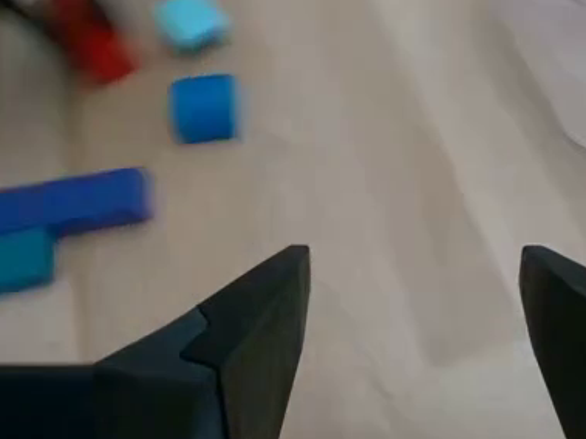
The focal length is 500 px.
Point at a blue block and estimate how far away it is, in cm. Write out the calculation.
Pixel: (78, 204)
Edge pixels: (57, 180), (67, 234)
Size in pixels = sqrt((67 - 57)^2 + (234 - 180)^2) = 55 px
True size: about 2.8 cm
Distance = focal length * true size / size in pixels = 500 * 2.8 / 55 = 25.5 cm
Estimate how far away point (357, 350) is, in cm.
22.0
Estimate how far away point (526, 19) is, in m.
0.321
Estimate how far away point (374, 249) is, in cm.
24.4
